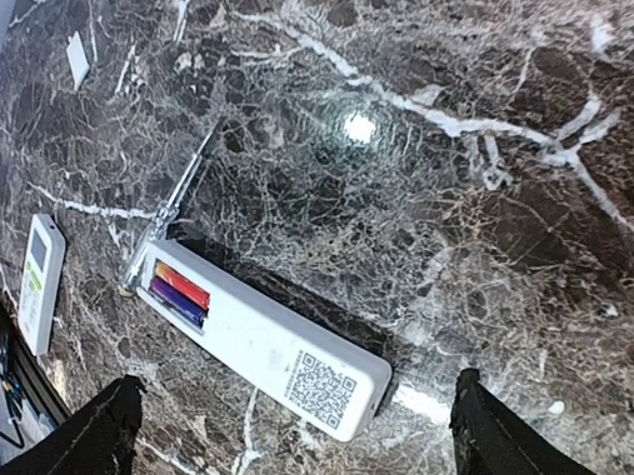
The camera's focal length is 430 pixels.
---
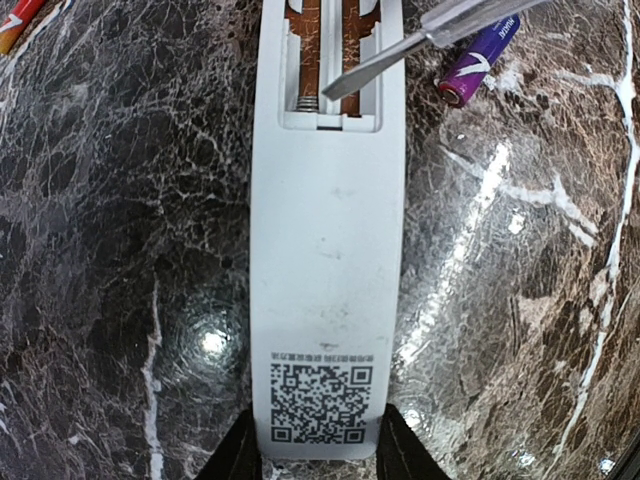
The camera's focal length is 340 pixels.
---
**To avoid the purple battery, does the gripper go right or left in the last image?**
left

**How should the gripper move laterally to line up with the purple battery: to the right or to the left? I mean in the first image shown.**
left

